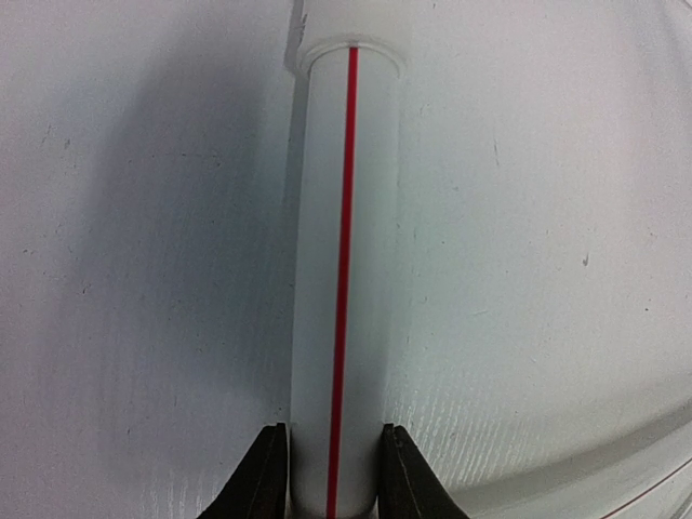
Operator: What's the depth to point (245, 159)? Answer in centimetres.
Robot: 10.8 centimetres
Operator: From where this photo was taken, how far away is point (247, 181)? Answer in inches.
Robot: 4.2 inches
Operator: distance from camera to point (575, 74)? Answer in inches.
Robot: 5.5 inches
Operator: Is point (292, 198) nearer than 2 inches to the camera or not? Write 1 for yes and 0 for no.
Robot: 0
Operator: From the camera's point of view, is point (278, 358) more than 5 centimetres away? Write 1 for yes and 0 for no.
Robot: 1
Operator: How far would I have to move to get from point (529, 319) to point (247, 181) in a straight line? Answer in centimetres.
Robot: 11.1 centimetres
